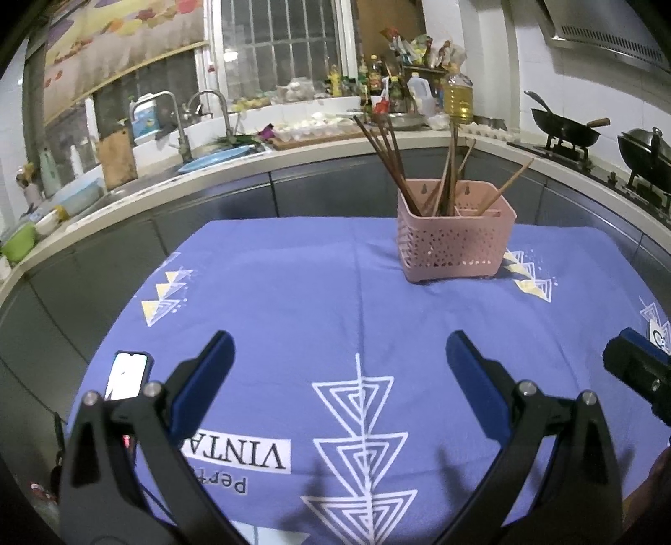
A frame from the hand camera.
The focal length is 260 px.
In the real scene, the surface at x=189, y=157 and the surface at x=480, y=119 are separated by 136.1 centimeters, point to point.
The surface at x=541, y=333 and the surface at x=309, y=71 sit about 156.8 centimeters from each other.
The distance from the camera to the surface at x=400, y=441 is 19.2 centimeters.
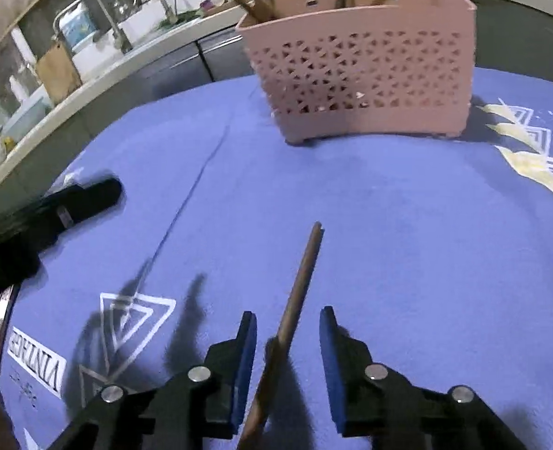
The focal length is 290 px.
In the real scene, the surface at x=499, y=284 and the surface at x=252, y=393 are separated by 13.6 centimeters, point to point.
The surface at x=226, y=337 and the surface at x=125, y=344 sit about 7.7 centimeters from each other.
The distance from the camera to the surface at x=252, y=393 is 12.1 centimeters.
